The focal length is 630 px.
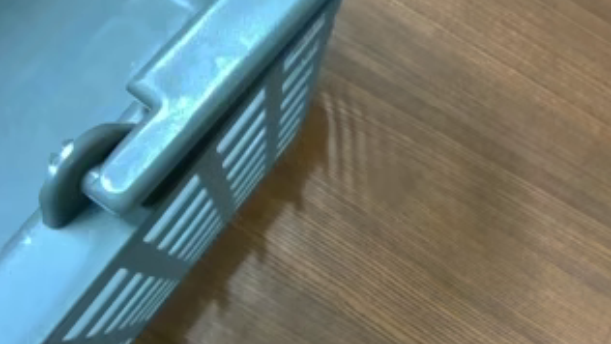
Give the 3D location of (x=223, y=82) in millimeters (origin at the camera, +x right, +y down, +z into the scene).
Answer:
(-17, -19, 145)

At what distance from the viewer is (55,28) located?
0.408 meters

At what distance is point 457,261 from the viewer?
391 millimetres

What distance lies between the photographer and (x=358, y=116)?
417 mm

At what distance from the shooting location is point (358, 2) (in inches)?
17.29

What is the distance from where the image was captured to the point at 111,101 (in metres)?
0.397

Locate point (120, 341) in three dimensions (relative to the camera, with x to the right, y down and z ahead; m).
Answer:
(-0.086, 0.082, 0.320)

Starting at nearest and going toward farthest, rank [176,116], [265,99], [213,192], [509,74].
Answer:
[176,116] < [265,99] < [213,192] < [509,74]

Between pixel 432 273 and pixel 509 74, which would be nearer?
pixel 432 273

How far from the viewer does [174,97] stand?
14.4 cm

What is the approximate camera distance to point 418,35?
0.432m

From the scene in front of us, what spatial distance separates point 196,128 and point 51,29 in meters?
0.298

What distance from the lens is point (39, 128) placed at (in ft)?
1.290

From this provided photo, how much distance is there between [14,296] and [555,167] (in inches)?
13.57

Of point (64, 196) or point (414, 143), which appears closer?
point (64, 196)

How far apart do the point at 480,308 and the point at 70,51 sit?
291mm

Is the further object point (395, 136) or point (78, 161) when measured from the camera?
point (395, 136)

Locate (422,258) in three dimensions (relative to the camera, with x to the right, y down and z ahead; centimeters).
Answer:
(7.5, 5.5, 39.2)

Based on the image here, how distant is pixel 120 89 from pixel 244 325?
0.157 meters

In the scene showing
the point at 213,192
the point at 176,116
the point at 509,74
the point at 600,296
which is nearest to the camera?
the point at 176,116

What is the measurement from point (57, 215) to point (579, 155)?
0.351 metres

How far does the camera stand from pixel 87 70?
402 mm

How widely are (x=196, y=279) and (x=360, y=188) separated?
0.114 meters
